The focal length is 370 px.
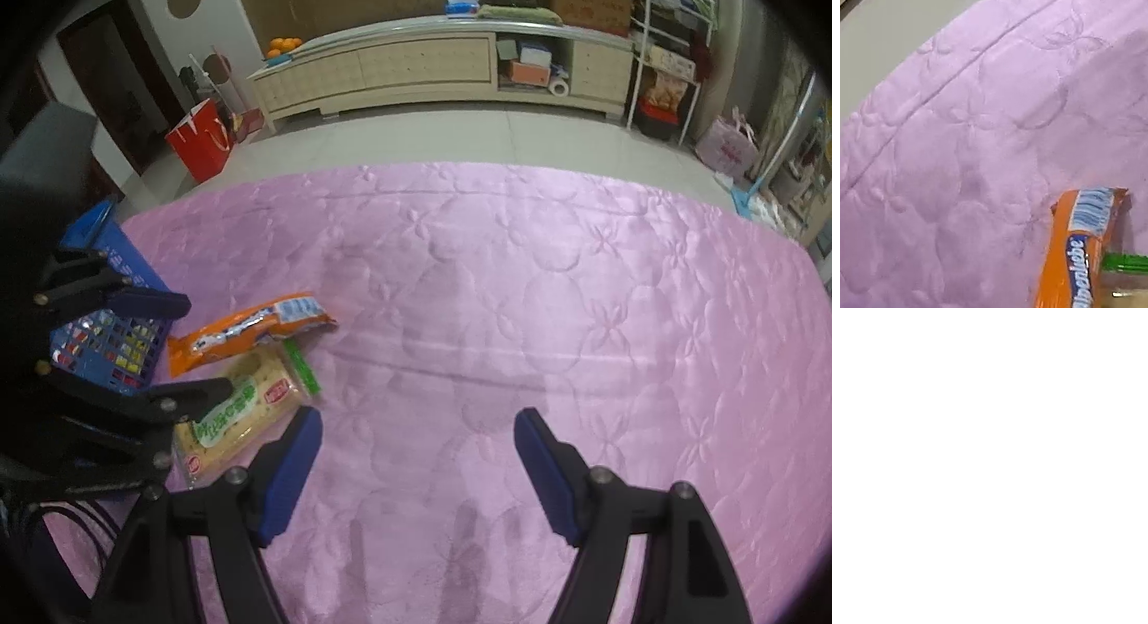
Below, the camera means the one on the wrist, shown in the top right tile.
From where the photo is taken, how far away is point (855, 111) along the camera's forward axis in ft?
0.755

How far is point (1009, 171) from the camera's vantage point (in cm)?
16.3

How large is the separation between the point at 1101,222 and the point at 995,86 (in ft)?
0.316

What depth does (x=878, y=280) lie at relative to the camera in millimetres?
172

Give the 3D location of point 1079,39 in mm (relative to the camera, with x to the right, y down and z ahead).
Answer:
(41, -61, 178)

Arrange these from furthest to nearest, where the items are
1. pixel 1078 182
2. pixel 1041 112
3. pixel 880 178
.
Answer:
pixel 880 178, pixel 1041 112, pixel 1078 182

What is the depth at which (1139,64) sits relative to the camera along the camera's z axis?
15.9 centimetres

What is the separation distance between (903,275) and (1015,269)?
6.0 cm

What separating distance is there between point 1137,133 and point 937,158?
0.097 meters

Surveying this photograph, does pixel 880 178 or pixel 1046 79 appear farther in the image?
pixel 880 178

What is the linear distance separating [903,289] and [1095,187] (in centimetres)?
10.2

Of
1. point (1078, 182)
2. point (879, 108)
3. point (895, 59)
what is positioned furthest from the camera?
point (895, 59)

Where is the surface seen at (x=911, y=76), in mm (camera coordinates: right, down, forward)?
(-51, -49, 218)

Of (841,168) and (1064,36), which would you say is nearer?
(1064,36)

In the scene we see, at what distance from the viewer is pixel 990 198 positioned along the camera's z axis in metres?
0.162

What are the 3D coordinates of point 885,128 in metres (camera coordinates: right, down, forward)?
(-0.065, -0.017, 0.210)

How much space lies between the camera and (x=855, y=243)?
0.188 metres

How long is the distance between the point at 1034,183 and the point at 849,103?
91.4cm

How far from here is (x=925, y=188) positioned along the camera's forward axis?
18.0 centimetres

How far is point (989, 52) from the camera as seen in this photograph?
0.198m

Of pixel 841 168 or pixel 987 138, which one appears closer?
pixel 987 138

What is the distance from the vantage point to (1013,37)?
0.196 meters

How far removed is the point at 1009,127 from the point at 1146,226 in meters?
0.078
